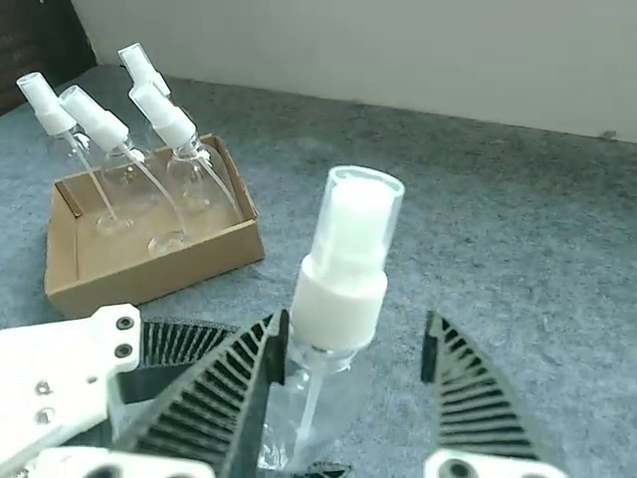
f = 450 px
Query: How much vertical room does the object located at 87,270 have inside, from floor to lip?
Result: 4.2 centimeters
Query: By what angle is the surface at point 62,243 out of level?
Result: 88 deg
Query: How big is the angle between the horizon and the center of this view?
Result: 45 deg
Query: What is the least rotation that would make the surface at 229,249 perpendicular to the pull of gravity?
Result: 88 deg
